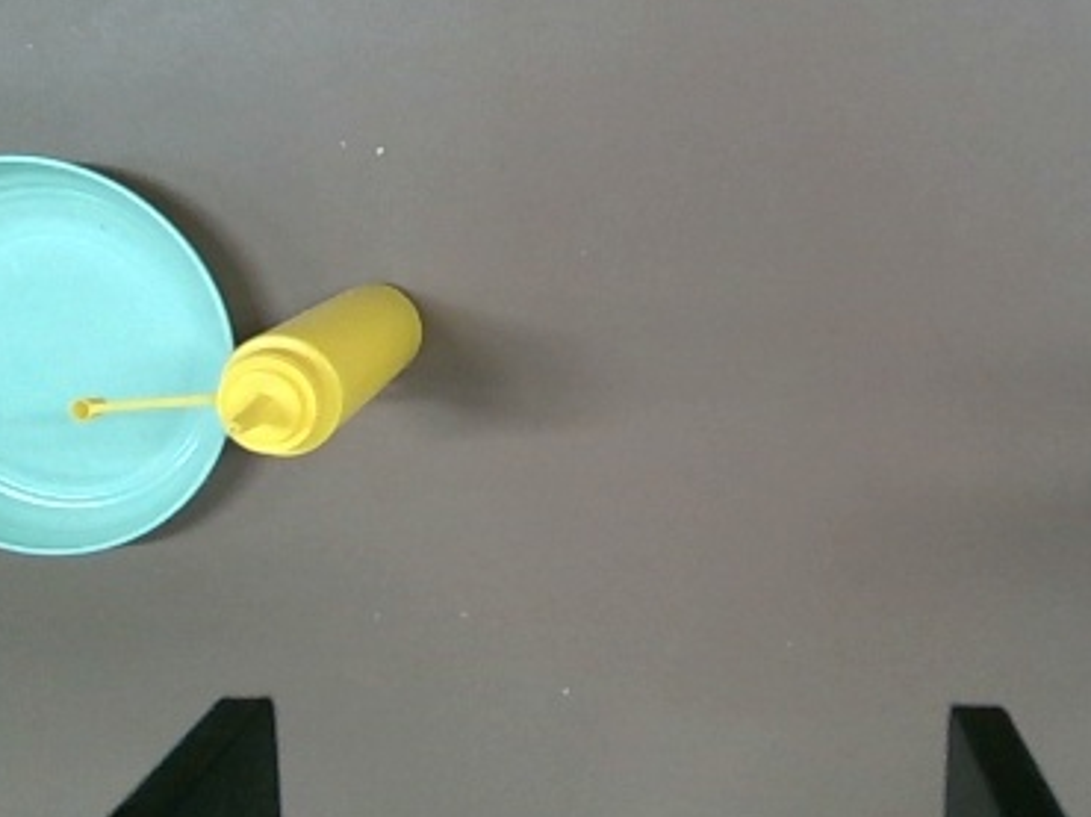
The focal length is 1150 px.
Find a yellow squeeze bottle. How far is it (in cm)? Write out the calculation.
Position in the image: (325, 367)
Opposite edges: (277, 329), (353, 415)
Size in the image = √((353 − 277)² + (415 − 329)²) = 115 px
Actual size ≈ 4.5 cm
Depth = focal length × actual size / size in the image = 1150 × 4.5 / 115 = 45.0 cm
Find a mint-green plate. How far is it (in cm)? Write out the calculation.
Position in the image: (33, 358)
Opposite edges: (29, 157), (29, 553)
Size in the image = 553 − 157 = 396 px
Actual size ≈ 19.8 cm
Depth = focal length × actual size / size in the image = 1150 × 19.8 / 396 = 57.5 cm
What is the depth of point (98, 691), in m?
0.607
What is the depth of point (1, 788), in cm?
61.8
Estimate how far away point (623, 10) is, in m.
0.541
